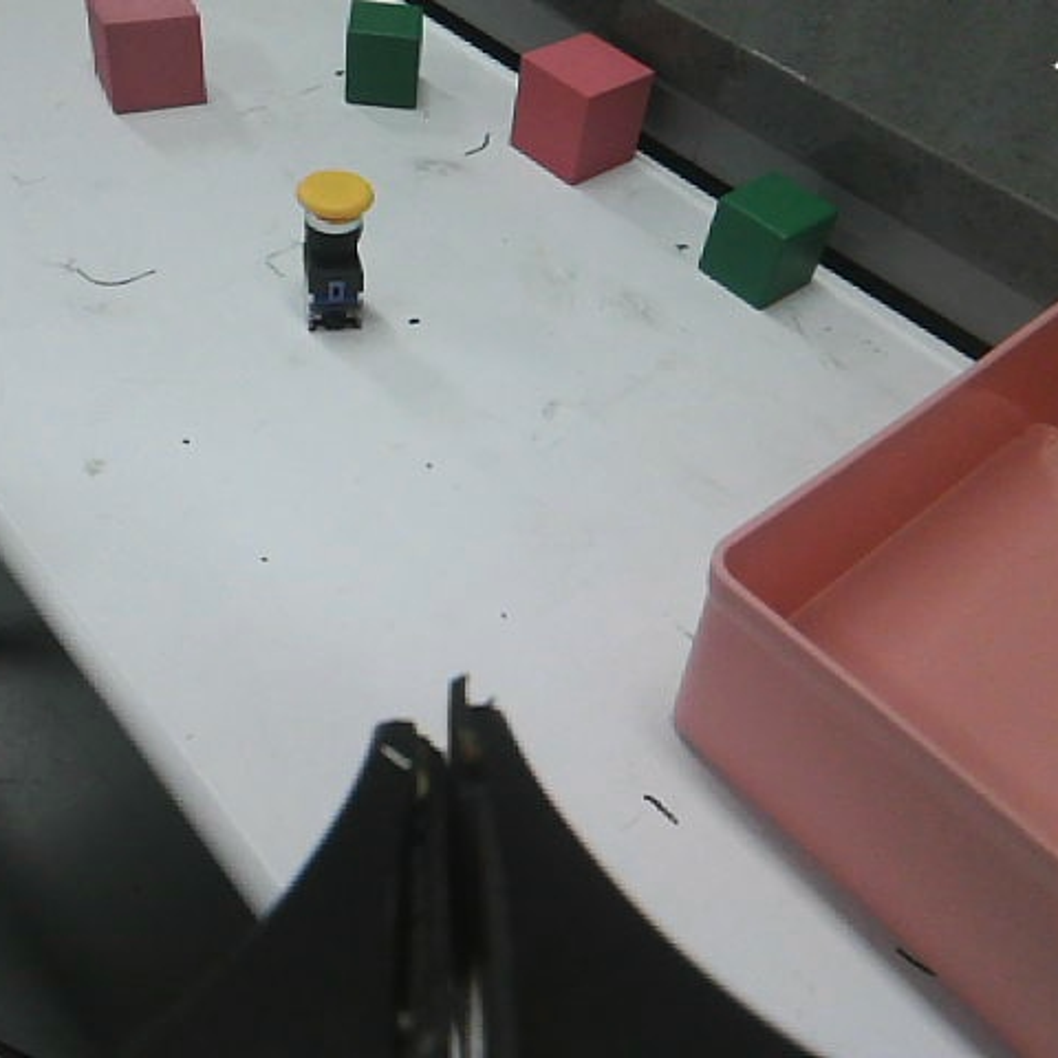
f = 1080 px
Operator: What width must the gripper clear to close on the green cube at pixel [770, 230] in mm? A rough figure will do. Digits only.
Robot: 66
Operator: Work out how far the pink bin is from the camera's viewpoint. Answer in mm. A rough figure will do. Digits only.
Robot: 464
Operator: How far into the scene is the red cube at pixel [585, 93], counting from the camera in mm? A rough figure will do. Digits only.
Robot: 649
